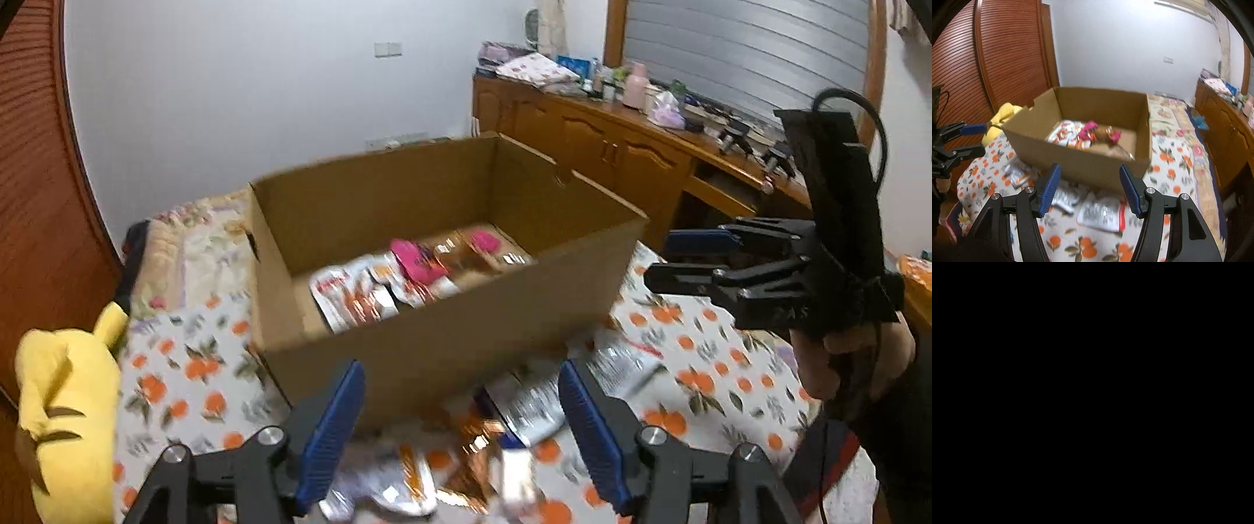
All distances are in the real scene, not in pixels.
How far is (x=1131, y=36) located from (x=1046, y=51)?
128.3cm

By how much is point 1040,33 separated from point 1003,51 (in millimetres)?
484

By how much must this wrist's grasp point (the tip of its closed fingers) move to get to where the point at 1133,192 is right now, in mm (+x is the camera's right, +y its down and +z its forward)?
(30, 5, -53)

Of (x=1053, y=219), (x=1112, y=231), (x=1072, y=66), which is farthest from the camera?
(x=1072, y=66)

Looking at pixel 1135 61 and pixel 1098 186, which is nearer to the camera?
pixel 1098 186

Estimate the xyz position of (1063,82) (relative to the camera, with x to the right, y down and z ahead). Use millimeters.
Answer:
(-509, -1013, 2286)

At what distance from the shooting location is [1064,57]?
1.938 meters

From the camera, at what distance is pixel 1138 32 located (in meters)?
1.279

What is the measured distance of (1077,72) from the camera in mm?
2063

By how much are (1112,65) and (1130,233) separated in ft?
6.887

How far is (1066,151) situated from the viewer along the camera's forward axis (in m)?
0.180

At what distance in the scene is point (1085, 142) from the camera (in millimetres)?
331

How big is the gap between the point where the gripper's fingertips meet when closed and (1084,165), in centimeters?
6.0

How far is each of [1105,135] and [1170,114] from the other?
94.4 centimetres

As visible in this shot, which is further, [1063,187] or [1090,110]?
[1090,110]

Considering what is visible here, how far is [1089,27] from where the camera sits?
1449mm

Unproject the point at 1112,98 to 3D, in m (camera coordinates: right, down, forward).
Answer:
(0.068, -0.102, 0.346)

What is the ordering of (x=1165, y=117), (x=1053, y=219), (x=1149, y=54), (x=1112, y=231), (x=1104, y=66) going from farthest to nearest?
(x=1104, y=66), (x=1149, y=54), (x=1165, y=117), (x=1053, y=219), (x=1112, y=231)

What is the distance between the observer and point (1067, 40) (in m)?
1.692

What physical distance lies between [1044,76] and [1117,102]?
111.2cm

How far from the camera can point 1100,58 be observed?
5.838 feet

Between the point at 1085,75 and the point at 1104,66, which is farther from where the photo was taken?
the point at 1085,75

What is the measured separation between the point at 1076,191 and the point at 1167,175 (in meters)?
0.212

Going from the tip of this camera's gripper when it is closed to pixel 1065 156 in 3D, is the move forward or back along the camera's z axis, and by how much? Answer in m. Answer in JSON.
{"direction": "forward", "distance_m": 0.063}

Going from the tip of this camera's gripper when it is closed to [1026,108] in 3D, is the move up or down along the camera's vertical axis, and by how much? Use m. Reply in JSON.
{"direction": "up", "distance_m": 0.105}

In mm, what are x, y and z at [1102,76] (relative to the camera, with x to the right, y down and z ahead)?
(222, -985, 1970)

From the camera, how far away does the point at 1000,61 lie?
2.059 ft
